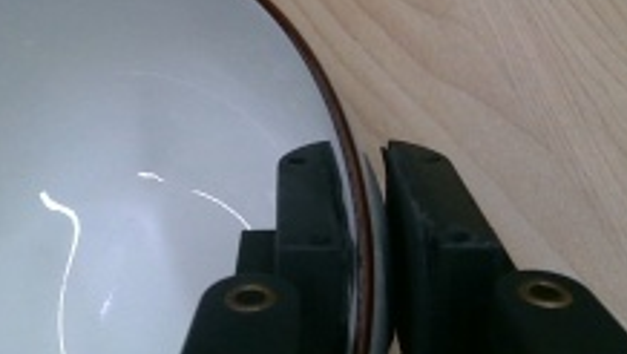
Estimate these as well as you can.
Question: Please tell me the depth of the white bowl @ (58, 223) as seen from the camera.
Answer: 17.3 cm

Question: Estimate depth: the spot at pixel (484, 105).
Answer: 22.0 cm

Question: Which of the spot at pixel (35, 269) and the spot at pixel (547, 61) is the camera farther from?
Answer: the spot at pixel (547, 61)

